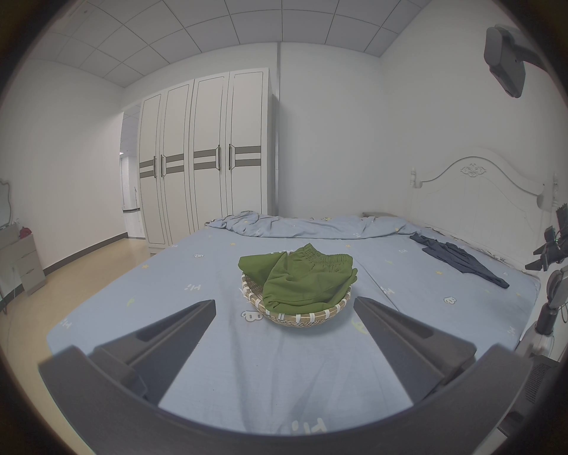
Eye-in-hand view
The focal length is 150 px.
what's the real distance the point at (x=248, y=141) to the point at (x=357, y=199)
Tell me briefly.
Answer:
roughly 1.48 m
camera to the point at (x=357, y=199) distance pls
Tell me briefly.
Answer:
Estimated at 1.88 m.
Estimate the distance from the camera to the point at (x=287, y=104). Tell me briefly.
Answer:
Close to 1.60 m.
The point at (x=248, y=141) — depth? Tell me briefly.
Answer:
It's roughly 1.27 m from the lens.
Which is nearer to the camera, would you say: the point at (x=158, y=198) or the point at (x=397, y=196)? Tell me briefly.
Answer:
Should be the point at (x=158, y=198).
